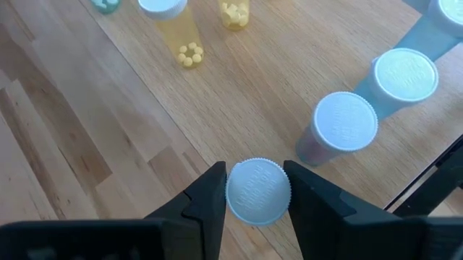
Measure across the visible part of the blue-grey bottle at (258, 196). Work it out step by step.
Actual size ≈ 2.6 cm
Edges: (258, 157), (258, 226)
Size in the image = 226 - 157 = 69 px
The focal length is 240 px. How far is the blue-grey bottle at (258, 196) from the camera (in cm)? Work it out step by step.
Depth = focal length * actual size / size in the image = 240 * 2.6 / 69 = 9.0 cm
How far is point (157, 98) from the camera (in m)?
0.176
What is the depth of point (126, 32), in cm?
19.5
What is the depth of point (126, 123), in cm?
33.3
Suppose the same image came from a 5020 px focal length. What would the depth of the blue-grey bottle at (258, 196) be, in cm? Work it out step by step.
Depth = focal length * actual size / size in the image = 5020 * 2.6 / 69 = 189.2 cm
